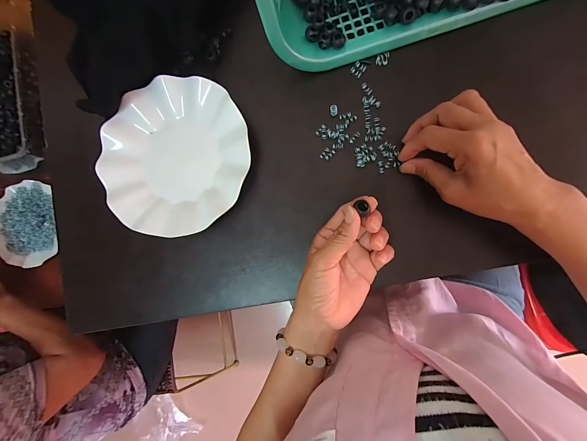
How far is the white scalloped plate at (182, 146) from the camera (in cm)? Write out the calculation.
Edges: (172, 75), (172, 237)
Actual span: about 19.3 cm
Span in the image = 237 - 75 = 162 px
Focal length: about 280 px
Distance = focal length * actual span / span in the image = 280 * 19.3 / 162 = 33.4 cm
